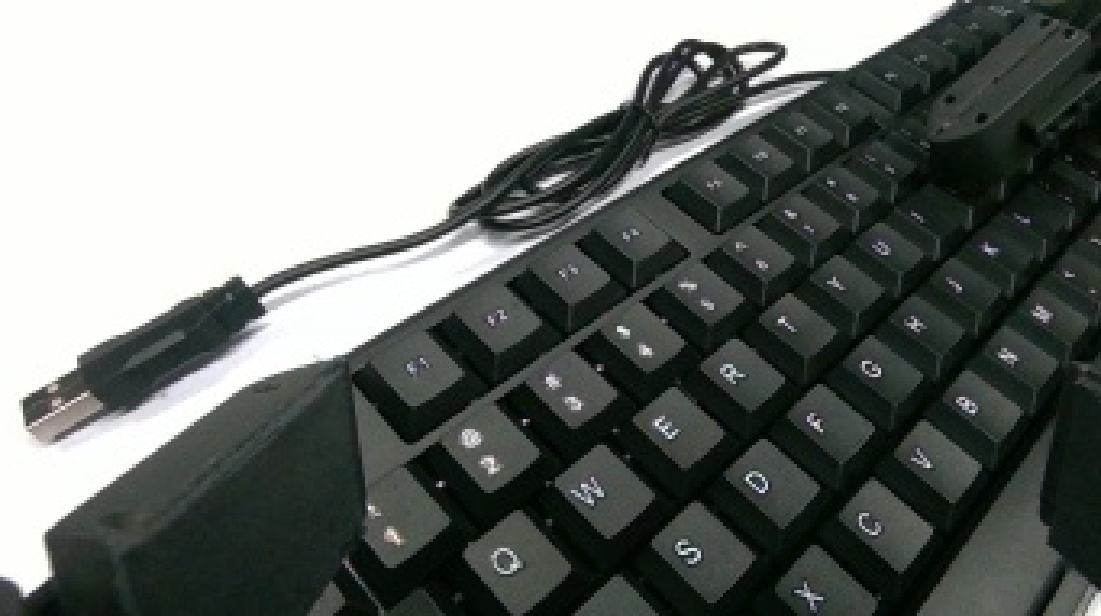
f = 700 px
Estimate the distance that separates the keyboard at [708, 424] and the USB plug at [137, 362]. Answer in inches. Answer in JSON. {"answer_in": 4.5}
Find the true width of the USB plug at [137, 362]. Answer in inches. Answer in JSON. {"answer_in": 0.5}
